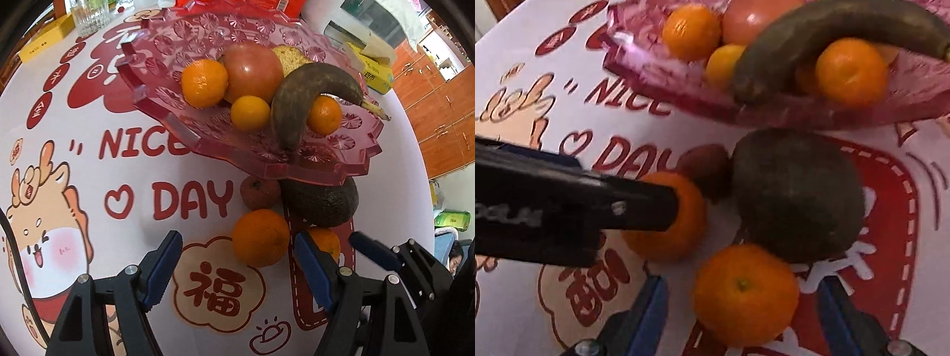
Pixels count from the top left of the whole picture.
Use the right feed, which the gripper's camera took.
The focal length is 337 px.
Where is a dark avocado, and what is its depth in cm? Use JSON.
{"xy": [796, 195], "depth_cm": 13.4}
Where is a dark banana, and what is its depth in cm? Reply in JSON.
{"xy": [828, 28], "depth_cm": 15.9}
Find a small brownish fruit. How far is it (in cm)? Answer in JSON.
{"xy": [705, 168], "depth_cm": 17.3}
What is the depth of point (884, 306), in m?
0.149
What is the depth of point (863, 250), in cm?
16.6
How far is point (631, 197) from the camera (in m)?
0.110
